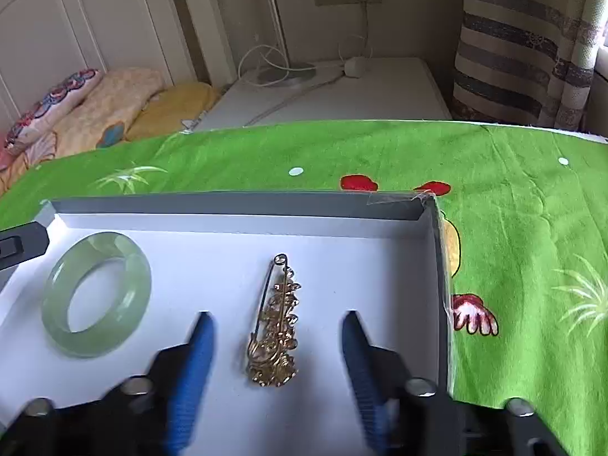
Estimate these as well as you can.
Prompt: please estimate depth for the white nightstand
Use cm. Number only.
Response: 67.8

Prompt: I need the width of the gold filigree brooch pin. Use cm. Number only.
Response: 2.0

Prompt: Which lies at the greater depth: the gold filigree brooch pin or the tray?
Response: tray

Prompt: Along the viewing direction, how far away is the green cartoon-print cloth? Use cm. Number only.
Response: 16.3

